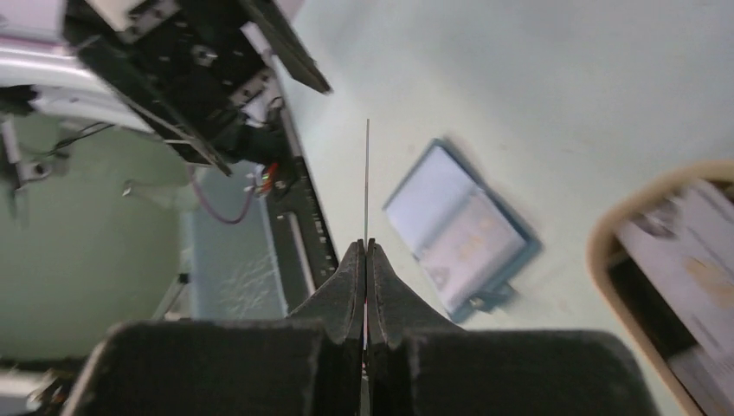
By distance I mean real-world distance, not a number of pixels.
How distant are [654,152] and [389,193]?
10.10 inches

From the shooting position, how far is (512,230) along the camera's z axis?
303 mm

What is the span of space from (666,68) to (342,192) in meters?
0.362

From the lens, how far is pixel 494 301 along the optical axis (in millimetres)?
311

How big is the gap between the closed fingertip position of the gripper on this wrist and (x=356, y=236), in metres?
0.324

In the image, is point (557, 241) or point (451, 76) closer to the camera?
point (557, 241)

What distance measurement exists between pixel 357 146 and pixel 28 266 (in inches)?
64.91

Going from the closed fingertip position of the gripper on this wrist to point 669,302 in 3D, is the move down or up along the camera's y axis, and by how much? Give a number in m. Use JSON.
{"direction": "down", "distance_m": 0.037}

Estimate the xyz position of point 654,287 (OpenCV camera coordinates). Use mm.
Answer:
(168, 47, 218)

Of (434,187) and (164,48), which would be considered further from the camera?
(434,187)

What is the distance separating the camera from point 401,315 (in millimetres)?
80

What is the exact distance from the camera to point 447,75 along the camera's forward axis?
410 mm

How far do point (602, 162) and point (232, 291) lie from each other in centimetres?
64.8

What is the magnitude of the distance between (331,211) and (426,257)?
0.196 m

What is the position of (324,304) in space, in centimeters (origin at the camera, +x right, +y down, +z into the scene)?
(-1.1, 2.2, 8.5)

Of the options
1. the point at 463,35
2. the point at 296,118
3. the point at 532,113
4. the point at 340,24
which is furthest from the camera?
the point at 296,118

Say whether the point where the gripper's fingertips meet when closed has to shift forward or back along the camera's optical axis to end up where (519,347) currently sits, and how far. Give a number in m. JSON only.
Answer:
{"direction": "back", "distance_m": 0.118}

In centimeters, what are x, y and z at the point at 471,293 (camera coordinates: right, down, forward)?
(8.7, 7.3, 32.1)

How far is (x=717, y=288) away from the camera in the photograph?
19.7 centimetres

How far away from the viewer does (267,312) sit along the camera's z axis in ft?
1.952

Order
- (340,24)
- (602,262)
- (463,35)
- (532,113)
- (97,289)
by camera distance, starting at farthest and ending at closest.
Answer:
(97,289) > (340,24) > (463,35) > (532,113) > (602,262)

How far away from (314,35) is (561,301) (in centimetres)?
60.1

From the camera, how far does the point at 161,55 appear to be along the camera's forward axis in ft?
0.855

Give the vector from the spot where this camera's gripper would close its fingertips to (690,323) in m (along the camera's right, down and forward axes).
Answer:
(0.177, 0.046, 0.053)

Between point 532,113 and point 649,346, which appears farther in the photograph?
point 532,113

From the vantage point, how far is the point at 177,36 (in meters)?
0.262

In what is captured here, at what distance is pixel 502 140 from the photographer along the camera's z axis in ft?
1.119
